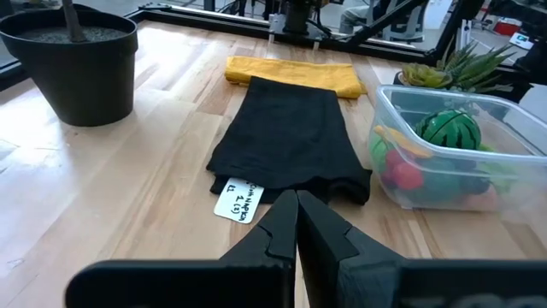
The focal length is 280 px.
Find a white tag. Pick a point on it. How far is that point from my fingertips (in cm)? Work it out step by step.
Where the fingertips would meet: pixel (301, 204), depth ≈ 11.0 cm
White tag: pixel (238, 201), depth ≈ 25.4 cm
Forward = object depth - fingertip depth = 25.4 - 11.0 = 14.4 cm
Right of the fingertips ≈ -4.4 cm
Down from the fingertips ≈ 2.2 cm
Straight-line distance = sqrt(forward^2 + right^2 + down^2) = sqrt(14.4^2 + (-4.4)^2 + 2.2^2) = 15.2 cm
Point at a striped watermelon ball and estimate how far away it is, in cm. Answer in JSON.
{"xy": [449, 129], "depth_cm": 27.9}
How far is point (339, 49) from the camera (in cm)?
67.3
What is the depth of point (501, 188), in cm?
25.2
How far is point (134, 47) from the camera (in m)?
0.30
